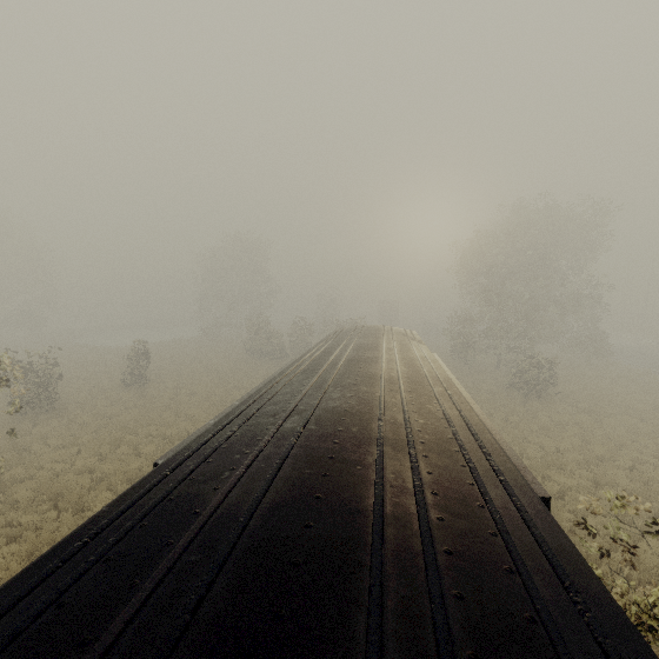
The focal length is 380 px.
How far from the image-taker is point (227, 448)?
12.4 ft

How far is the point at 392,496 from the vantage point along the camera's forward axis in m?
2.77

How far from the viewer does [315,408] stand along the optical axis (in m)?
4.74

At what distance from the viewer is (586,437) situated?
704 inches

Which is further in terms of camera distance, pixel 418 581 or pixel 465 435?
pixel 465 435

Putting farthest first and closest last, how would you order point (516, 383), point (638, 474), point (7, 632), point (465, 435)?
point (516, 383), point (638, 474), point (465, 435), point (7, 632)

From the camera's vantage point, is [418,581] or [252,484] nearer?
[418,581]

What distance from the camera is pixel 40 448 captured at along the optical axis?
52.4 ft

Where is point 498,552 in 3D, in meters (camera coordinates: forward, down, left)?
(2.34, 1.37, -1.04)

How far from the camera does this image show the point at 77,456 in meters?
15.2

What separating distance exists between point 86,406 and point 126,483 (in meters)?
11.1

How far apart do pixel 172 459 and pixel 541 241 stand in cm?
3424

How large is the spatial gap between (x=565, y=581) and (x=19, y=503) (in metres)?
16.1

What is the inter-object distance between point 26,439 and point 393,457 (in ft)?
63.7

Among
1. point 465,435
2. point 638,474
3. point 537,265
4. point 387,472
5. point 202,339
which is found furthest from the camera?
point 202,339

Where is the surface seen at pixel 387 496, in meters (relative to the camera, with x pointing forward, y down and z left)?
(2.76, 1.22, -0.42)

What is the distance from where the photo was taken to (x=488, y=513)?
277 centimetres

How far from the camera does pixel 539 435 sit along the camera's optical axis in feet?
59.2

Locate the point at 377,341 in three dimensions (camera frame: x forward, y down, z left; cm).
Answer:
(1098, 37, -137)

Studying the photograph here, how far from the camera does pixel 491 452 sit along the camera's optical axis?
13.1 ft

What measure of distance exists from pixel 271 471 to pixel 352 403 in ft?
6.81

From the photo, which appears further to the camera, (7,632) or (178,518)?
(178,518)

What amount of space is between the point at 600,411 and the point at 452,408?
20731mm
